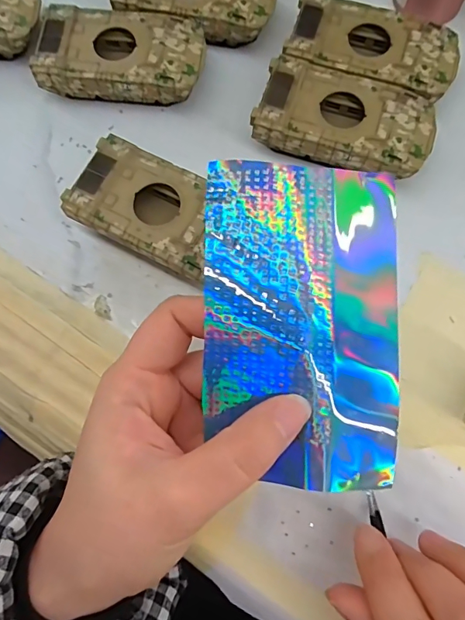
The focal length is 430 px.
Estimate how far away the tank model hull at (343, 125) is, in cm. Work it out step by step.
Edge pixels: (261, 98), (432, 148)
Physical size ≈ 10.2 cm
Size in the image = √((432 − 261)² + (148 − 98)²) = 178 px
Distance = focal length × physical size ÷ size in the image = 430 × 10.2 ÷ 178 = 24.6 cm
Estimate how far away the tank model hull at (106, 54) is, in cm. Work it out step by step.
Edge pixels: (34, 49), (203, 65)
Physical size ≈ 10.3 cm
Size in the image = √((203 − 34)² + (65 − 49)²) = 170 px
Distance = focal length × physical size ÷ size in the image = 430 × 10.3 ÷ 170 = 26.1 cm
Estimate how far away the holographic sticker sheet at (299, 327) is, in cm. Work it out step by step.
Edge pixels: (297, 165), (297, 489)
Physical size ≈ 12.4 cm
Size in the image = 489 − 165 = 324 px
Distance = focal length × physical size ÷ size in the image = 430 × 12.4 ÷ 324 = 16.5 cm
